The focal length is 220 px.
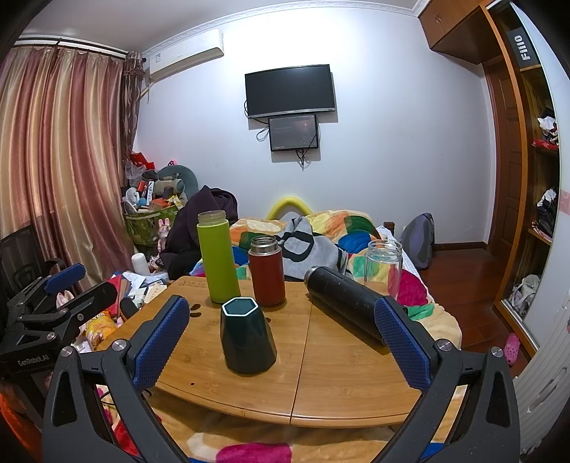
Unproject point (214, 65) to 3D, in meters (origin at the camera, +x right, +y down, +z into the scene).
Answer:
(-0.626, -1.648, 1.579)

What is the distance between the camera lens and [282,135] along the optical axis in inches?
66.21

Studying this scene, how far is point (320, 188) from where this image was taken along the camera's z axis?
185.6 centimetres

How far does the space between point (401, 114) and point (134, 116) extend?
2680mm

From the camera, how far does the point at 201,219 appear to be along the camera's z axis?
39.3 cm

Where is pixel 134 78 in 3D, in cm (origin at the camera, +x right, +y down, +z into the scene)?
(-161.4, -176.0, 154.9)

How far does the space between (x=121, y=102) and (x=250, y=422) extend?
2.685 meters

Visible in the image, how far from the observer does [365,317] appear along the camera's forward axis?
28.4cm

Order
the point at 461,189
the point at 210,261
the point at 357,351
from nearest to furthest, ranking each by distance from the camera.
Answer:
the point at 357,351 → the point at 210,261 → the point at 461,189

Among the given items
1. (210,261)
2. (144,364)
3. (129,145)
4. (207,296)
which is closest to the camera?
(144,364)

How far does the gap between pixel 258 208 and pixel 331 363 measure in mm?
1831

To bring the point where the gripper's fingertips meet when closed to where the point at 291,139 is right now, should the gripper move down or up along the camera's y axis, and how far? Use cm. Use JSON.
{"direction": "up", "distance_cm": 83.4}

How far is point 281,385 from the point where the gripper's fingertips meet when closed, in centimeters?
17.7

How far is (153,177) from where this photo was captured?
1922mm

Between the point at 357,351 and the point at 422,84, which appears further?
the point at 422,84

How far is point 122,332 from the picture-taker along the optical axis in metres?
0.313

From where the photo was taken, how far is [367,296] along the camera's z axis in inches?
11.96

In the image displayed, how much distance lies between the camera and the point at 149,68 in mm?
1593

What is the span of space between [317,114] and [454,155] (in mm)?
1363

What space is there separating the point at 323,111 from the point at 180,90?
4.773 ft

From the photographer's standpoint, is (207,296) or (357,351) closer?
(357,351)

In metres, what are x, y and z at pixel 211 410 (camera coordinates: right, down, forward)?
(-0.087, 0.219, 0.205)

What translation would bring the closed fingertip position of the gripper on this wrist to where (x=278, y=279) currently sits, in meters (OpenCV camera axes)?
(-0.005, 0.041, 0.265)

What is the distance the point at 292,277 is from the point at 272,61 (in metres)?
1.893

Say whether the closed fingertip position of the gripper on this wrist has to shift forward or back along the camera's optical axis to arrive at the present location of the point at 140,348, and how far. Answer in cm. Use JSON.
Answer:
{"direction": "back", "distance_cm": 6.4}

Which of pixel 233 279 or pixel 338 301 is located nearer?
pixel 338 301

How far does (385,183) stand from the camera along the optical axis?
172.6cm
